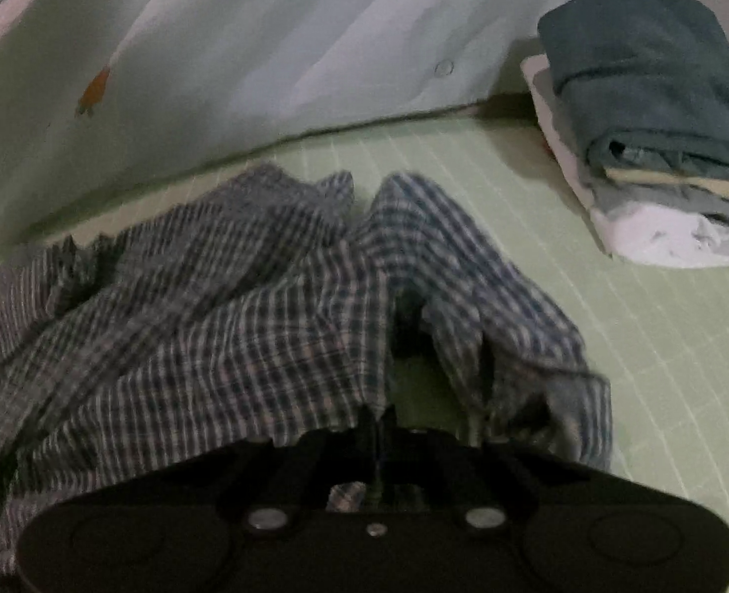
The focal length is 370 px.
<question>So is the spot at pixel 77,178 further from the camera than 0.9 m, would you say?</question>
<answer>no</answer>
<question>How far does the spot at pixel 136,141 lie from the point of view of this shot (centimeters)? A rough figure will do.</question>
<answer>The spot at pixel 136,141 sits about 40 cm away.</answer>
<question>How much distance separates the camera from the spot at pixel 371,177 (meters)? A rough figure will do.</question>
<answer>That's 0.37 m.</answer>
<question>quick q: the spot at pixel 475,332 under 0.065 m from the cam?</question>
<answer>no</answer>
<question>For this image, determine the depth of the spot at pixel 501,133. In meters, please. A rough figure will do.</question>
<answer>The camera is 0.44 m from the spot at pixel 501,133.</answer>
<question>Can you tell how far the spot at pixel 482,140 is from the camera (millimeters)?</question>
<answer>Around 430 mm.</answer>
